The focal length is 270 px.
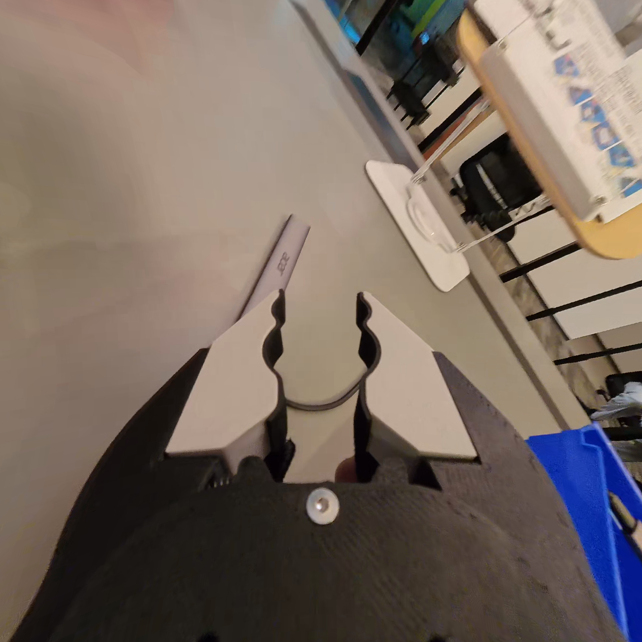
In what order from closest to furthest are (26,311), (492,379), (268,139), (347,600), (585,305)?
(347,600) → (26,311) → (268,139) → (492,379) → (585,305)

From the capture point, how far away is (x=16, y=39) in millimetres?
160

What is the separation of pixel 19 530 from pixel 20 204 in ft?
0.463

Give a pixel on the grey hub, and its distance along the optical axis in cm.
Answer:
(286,255), 21.8 cm

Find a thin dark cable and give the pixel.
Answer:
[319, 407]

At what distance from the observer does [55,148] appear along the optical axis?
0.150m

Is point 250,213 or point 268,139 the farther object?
point 268,139

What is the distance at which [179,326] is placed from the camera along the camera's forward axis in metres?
0.155

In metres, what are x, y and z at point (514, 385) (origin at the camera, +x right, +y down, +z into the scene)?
(0.303, 0.100, 0.422)

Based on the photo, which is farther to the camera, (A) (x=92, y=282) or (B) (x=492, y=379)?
(B) (x=492, y=379)

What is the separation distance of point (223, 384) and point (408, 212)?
1.375 ft

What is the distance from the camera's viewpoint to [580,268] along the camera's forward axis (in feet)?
11.512

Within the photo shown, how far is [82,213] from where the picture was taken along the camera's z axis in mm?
146

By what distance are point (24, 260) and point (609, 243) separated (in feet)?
1.593

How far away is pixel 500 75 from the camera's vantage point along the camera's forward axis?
0.945 ft

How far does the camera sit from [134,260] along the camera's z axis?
0.504ft

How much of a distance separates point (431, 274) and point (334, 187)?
0.588ft

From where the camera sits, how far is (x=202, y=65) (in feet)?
0.841

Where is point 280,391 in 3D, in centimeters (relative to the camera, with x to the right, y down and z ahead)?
(-1.2, 2.0, 7.7)
